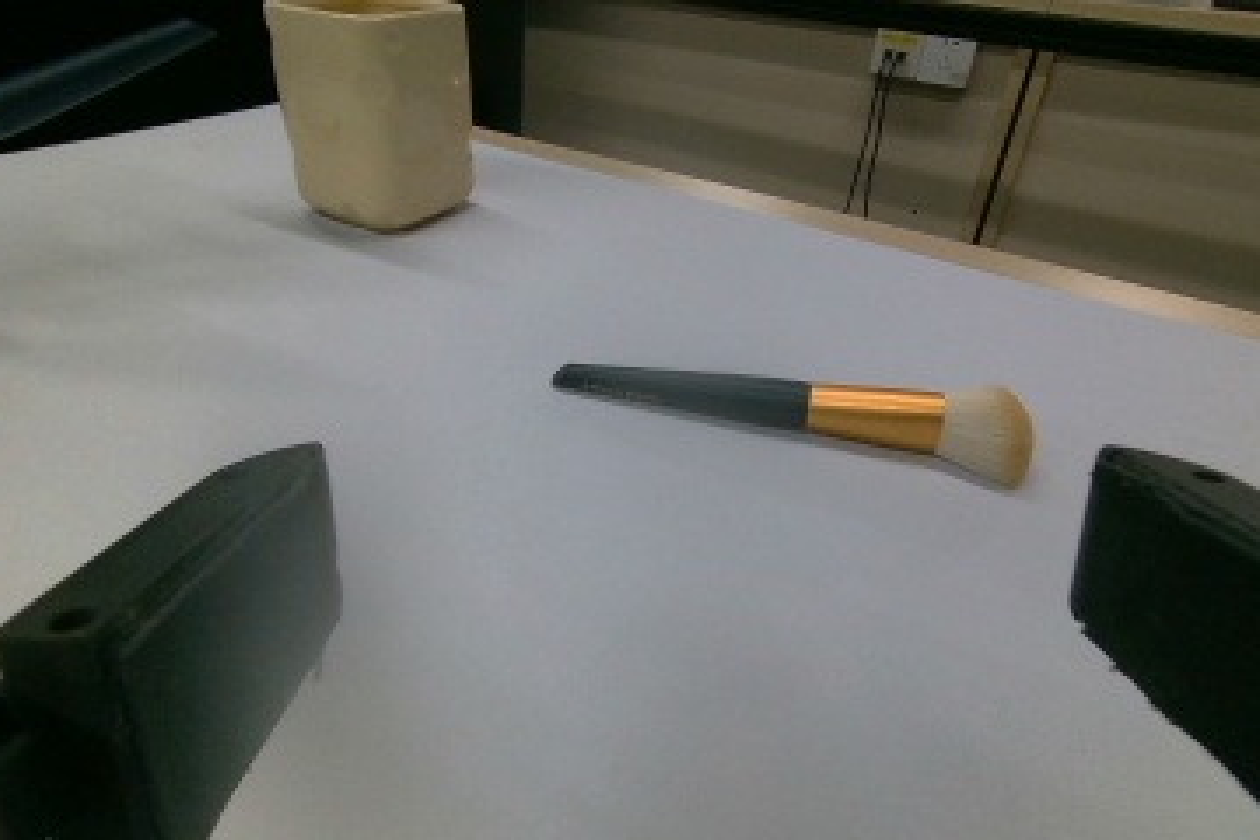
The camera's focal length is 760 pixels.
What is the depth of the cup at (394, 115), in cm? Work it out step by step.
Physical size ≈ 9.6 cm
Edge pixels: (285, 115), (470, 115)
Size in the image = 470 - 285 = 185 px
Depth = focal length × physical size / size in the image = 760 × 9.6 / 185 = 39.4 cm
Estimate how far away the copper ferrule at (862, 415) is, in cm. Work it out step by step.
Physical size ≈ 4.5 cm
Edge pixels: (811, 411), (943, 423)
Size in the image = √((943 - 811)² + (423 - 411)²) = 133 px
Depth = focal length × physical size / size in the image = 760 × 4.5 / 133 = 25.7 cm
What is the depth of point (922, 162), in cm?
140.2
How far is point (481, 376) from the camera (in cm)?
30.2
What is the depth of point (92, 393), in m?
0.279
